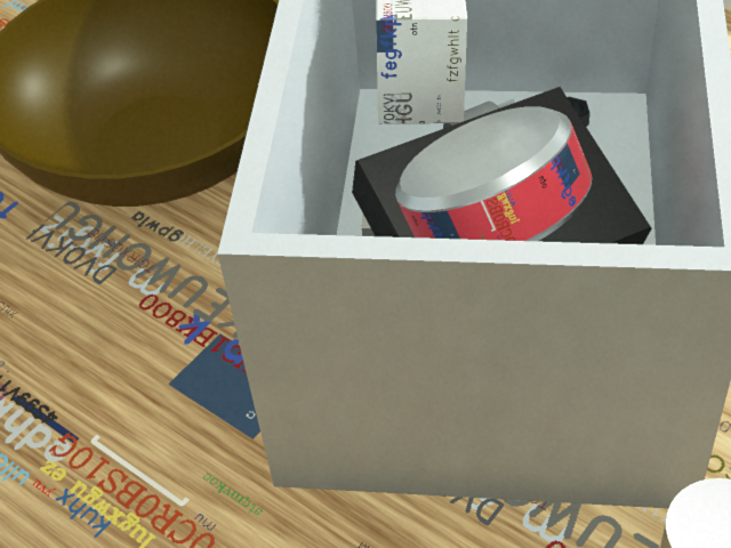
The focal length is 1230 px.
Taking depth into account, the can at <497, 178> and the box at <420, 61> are 11.1 cm apart.
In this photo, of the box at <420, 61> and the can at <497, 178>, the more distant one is the box.
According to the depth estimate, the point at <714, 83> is 51.1 cm from the camera.
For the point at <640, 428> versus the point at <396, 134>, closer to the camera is the point at <640, 428>.
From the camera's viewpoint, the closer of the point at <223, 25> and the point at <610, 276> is the point at <610, 276>.
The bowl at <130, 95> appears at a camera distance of 78.7 cm.
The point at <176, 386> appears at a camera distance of 64.0 cm.
